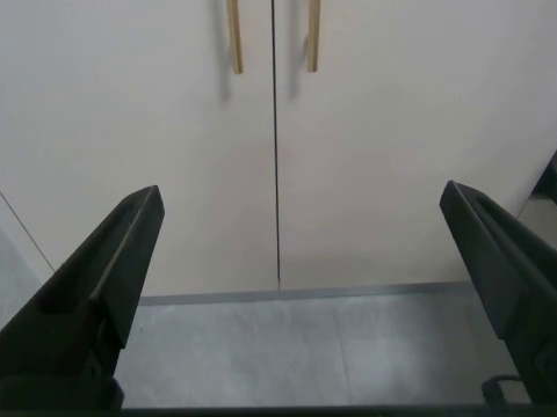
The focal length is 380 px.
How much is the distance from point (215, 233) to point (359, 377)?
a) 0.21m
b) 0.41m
b) 0.41m

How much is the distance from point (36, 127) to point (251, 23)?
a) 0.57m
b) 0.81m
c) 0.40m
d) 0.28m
d) 0.28m

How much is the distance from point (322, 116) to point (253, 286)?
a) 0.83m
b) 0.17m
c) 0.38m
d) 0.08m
c) 0.38m

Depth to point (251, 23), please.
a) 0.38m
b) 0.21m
a) 0.38m

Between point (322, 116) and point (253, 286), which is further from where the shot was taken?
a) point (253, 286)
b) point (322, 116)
a) point (253, 286)

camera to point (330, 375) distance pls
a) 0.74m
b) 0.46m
a) 0.74m

